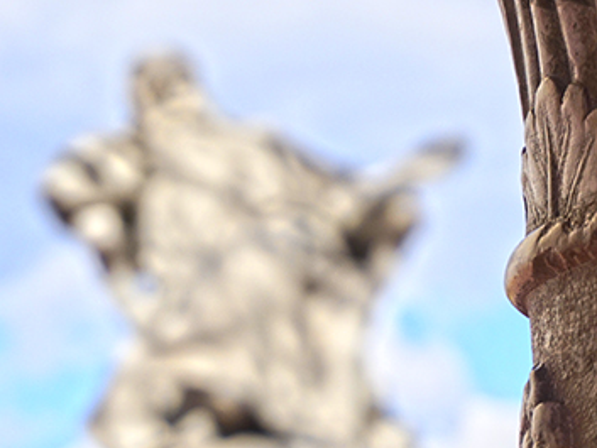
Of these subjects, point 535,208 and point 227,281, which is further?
point 227,281

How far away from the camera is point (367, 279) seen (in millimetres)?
8676

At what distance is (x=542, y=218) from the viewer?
1763 millimetres

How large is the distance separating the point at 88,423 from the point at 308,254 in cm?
131

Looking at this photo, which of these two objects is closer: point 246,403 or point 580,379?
point 580,379

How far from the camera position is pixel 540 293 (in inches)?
68.6

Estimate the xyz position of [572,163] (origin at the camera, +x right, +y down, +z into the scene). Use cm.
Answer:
(21, -5, 171)

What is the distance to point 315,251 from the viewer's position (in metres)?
8.66

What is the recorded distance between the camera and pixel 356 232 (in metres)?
8.69

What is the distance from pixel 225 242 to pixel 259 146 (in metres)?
0.71

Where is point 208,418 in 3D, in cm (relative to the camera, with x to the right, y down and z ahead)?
(-30, 65, 764)

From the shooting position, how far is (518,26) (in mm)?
1796

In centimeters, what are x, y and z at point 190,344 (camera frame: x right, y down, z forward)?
(-38, 42, 796)

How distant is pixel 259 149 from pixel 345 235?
47 centimetres

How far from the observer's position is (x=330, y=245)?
8.68 m

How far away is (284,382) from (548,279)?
636cm

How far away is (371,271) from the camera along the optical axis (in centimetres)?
872

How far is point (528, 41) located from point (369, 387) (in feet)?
21.1

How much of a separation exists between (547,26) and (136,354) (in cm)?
635

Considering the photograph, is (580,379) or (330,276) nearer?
(580,379)

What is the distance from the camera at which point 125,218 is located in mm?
8419
